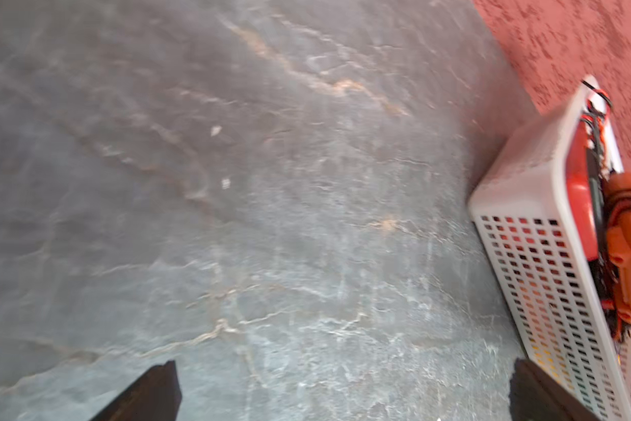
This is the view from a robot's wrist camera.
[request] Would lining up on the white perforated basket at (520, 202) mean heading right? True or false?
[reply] true
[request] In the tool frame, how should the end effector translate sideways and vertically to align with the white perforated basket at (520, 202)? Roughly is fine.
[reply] right 7in and down 3in
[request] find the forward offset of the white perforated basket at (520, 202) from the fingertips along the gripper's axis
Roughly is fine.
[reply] approx. 8in
